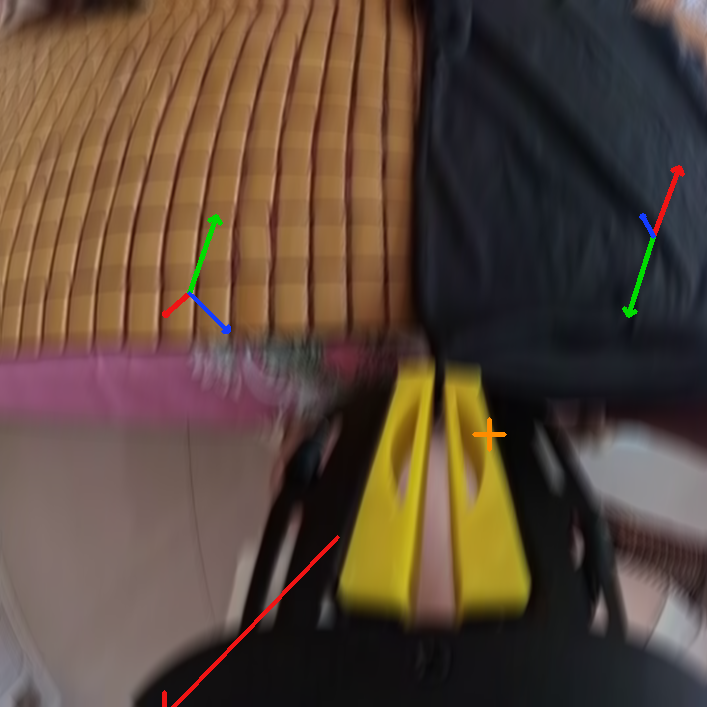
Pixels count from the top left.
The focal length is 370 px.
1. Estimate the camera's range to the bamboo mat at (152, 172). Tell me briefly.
Maybe 25 cm.
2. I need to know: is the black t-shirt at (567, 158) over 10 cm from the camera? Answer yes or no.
yes
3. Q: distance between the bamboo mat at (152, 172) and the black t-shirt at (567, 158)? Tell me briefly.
Estimated: 36 cm.
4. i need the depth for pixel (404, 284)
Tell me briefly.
Estimated at 26 cm.
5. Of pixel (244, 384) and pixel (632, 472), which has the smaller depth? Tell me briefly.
pixel (244, 384)
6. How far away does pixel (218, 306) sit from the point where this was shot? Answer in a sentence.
I'd estimate 25 cm.
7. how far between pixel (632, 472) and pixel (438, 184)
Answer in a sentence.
The distance is about 112 cm.
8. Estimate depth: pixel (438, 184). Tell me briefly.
Estimated at 26 cm.
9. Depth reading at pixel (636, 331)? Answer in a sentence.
I'd estimate 27 cm.
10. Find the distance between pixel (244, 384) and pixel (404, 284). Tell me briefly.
13 cm or so.
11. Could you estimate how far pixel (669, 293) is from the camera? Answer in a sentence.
The depth is 28 cm.
